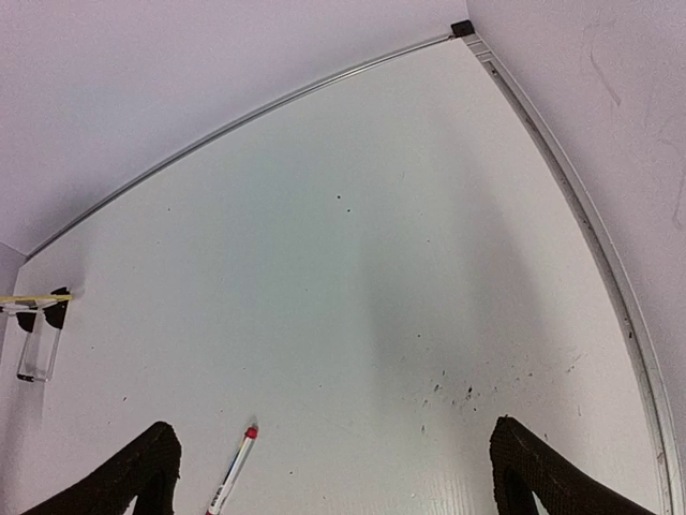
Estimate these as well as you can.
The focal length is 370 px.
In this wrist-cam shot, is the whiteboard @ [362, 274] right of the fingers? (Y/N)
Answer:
Y.
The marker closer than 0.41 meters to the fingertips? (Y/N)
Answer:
Y.
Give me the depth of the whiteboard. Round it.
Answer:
Around 0.33 meters.
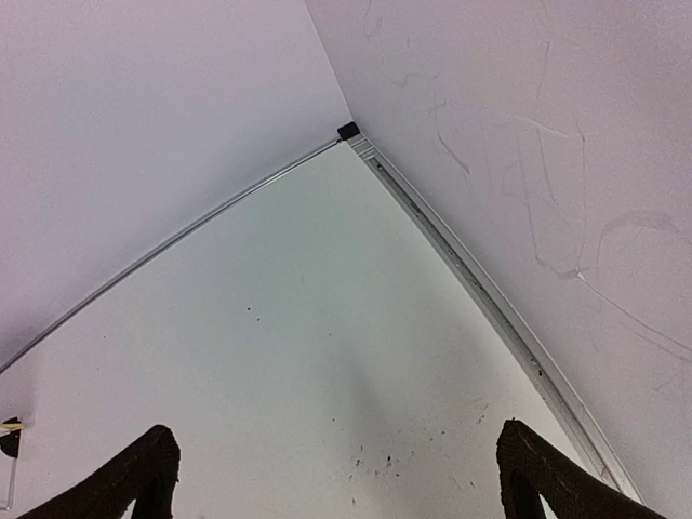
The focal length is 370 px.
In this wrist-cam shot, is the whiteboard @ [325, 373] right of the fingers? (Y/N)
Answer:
N.
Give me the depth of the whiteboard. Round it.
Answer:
Around 0.34 meters.
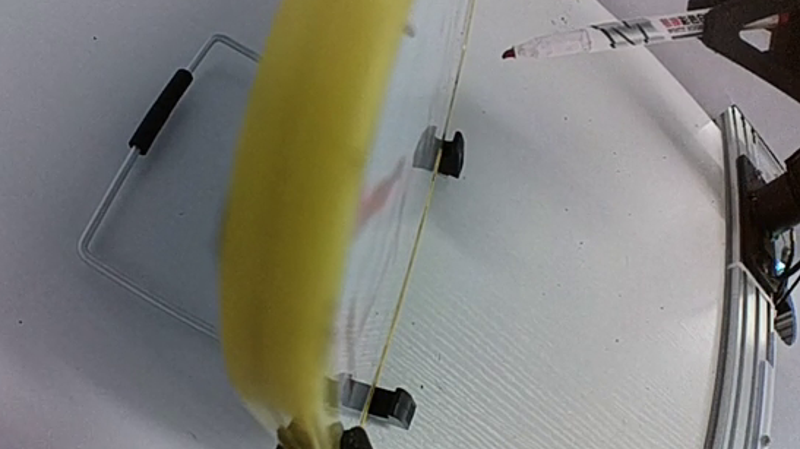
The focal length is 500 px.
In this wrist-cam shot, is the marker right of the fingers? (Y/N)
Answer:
Y.
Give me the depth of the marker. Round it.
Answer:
Around 0.15 meters.
